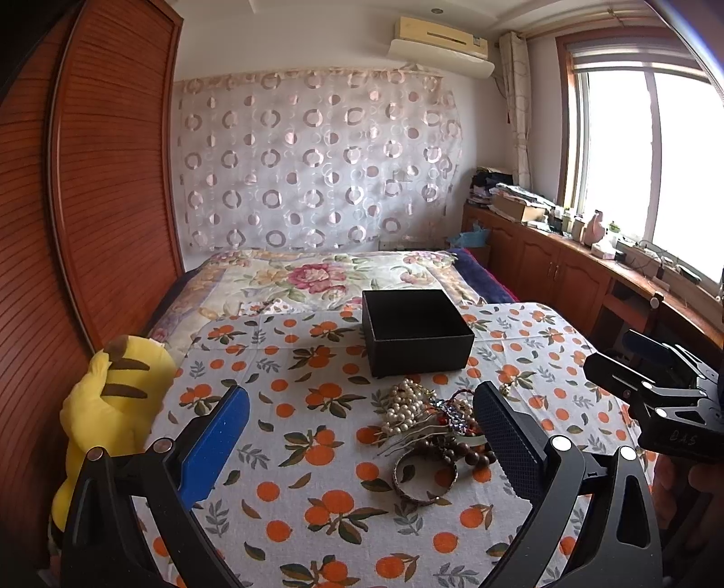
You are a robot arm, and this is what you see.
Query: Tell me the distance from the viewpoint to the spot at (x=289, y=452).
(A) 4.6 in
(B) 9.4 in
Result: (B) 9.4 in
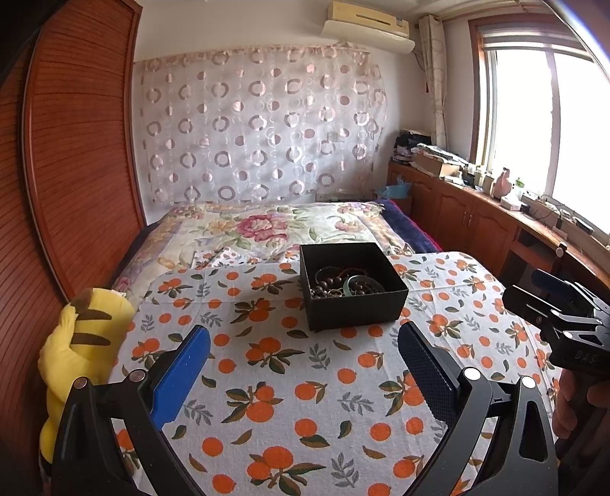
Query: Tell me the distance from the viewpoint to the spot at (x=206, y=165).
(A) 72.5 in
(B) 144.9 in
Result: (A) 72.5 in
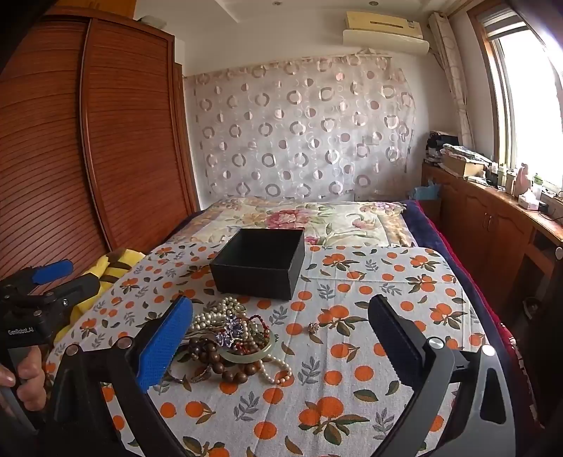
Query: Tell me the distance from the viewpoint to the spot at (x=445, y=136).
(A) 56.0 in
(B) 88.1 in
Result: (A) 56.0 in
